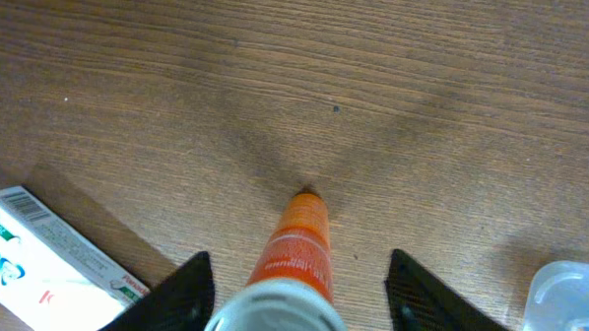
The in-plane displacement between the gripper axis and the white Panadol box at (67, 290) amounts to 14.2 centimetres to the left and 8.5 centimetres down.
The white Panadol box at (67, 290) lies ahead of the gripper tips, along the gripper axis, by 6.4 centimetres.
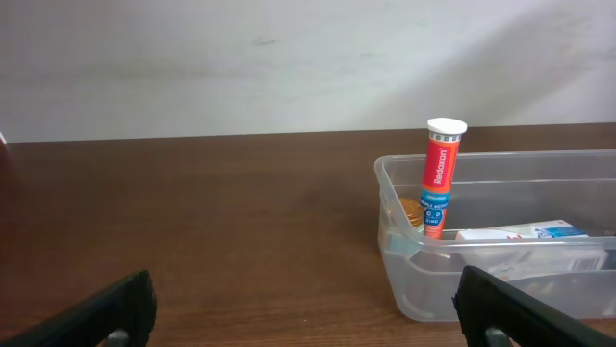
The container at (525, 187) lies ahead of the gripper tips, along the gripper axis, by 21.7 centimetres.
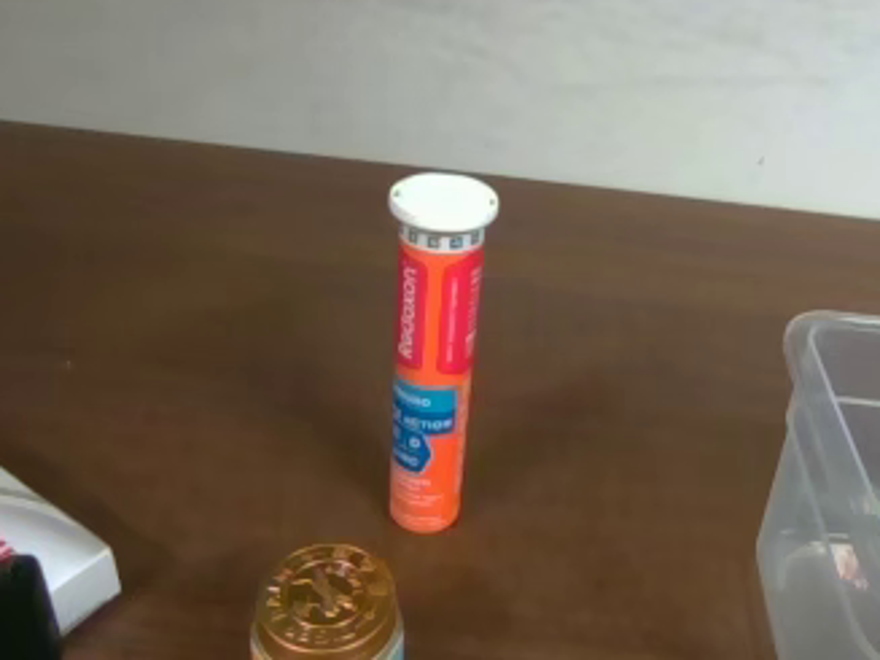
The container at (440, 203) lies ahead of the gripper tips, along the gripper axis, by 19.0 centimetres.
